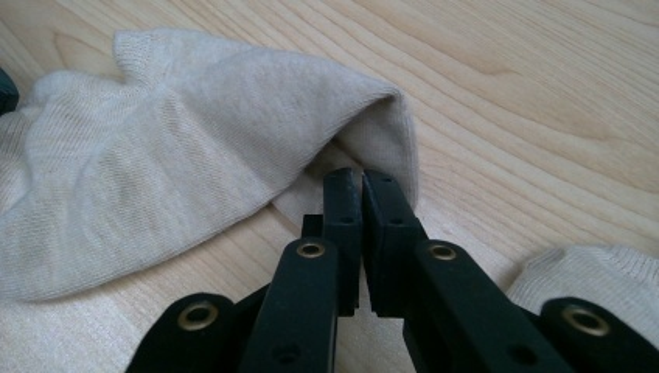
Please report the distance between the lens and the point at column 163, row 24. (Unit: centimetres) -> 14.5 cm
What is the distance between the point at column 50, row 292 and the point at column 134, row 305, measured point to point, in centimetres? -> 2.0 cm
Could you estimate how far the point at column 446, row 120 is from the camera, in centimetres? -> 13.7 cm
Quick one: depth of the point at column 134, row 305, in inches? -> 3.8 in
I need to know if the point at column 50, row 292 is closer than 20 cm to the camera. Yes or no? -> yes
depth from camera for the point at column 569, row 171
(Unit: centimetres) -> 13.2 cm
